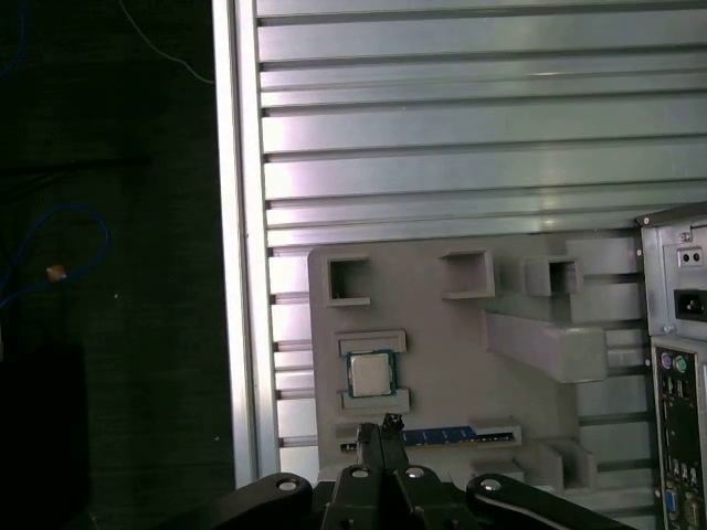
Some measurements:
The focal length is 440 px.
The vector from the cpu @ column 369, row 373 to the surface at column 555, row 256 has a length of 17.3 cm.
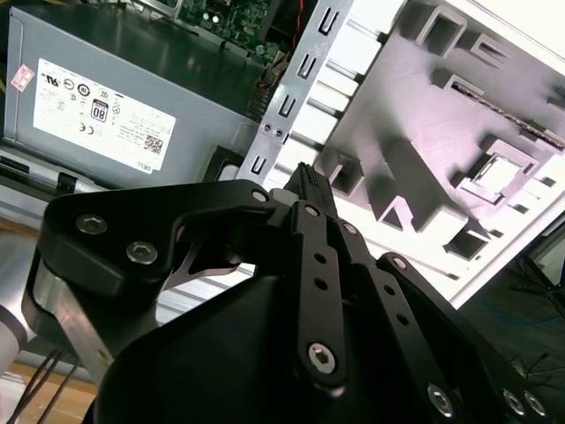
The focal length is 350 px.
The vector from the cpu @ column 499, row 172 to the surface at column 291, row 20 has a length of 29.9 cm.
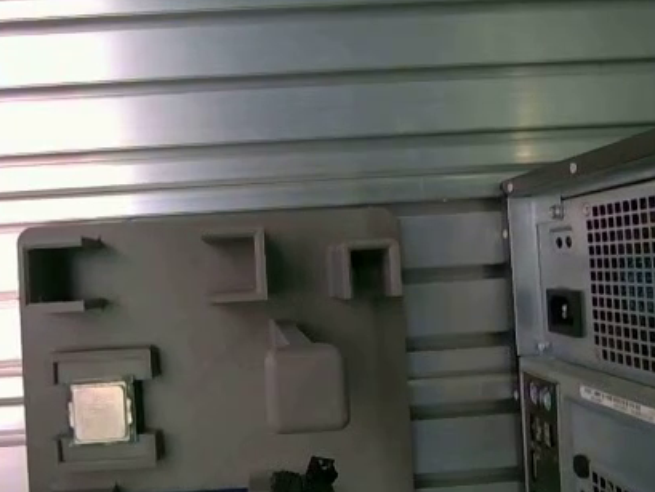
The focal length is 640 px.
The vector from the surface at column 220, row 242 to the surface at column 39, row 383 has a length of 13.1 cm.
